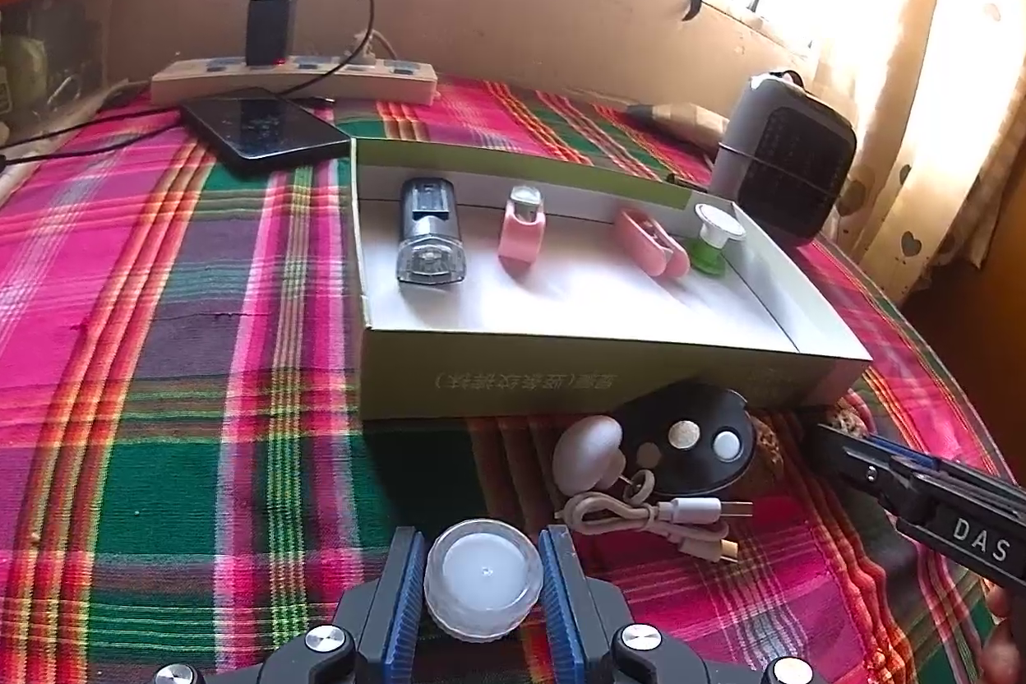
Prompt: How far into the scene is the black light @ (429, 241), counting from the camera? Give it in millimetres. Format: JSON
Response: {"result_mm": 185}

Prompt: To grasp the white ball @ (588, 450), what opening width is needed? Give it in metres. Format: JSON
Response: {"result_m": 0.020}

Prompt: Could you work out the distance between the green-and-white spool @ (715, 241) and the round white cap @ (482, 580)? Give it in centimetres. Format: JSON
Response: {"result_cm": 24.4}

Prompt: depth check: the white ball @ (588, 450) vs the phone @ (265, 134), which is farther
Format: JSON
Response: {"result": "phone"}

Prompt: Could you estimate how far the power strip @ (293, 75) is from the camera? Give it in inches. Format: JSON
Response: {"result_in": 13.0}

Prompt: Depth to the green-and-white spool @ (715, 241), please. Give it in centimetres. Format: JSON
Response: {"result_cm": 26.0}

